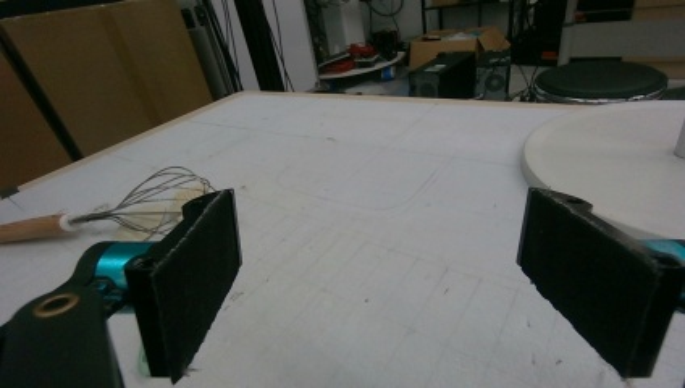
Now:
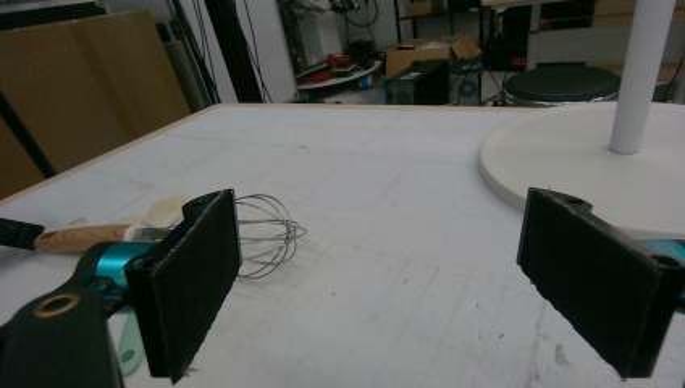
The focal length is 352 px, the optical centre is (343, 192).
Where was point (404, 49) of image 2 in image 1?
[429, 40]
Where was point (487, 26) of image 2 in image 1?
[517, 18]
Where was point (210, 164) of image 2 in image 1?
[234, 153]
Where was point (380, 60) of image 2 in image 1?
[403, 51]
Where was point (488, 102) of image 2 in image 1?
[515, 97]
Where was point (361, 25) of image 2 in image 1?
[385, 14]
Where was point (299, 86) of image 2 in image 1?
[321, 76]
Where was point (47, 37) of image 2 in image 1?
[76, 22]
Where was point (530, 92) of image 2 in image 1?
[564, 88]
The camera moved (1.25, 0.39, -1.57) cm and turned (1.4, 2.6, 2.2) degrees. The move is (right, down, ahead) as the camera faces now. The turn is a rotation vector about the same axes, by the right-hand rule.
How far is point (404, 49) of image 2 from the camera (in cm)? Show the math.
In image 1: (429, 40)
Lens distortion: small
Without the rotation = (429, 40) rotated by (-1.4, -2.6, -2.2) degrees = (406, 49)
Shift in x = 406 − 404 = 2 px, too small to triangulate
Depth by eye ≈ 264.6 cm
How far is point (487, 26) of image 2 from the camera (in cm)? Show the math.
In image 1: (517, 18)
Lens distortion: small
Without the rotation = (517, 18) rotated by (-1.4, -2.6, -2.2) degrees = (489, 26)
Shift in x = 489 − 487 = 2 px, too small to triangulate
Depth by eye ≈ 278.5 cm
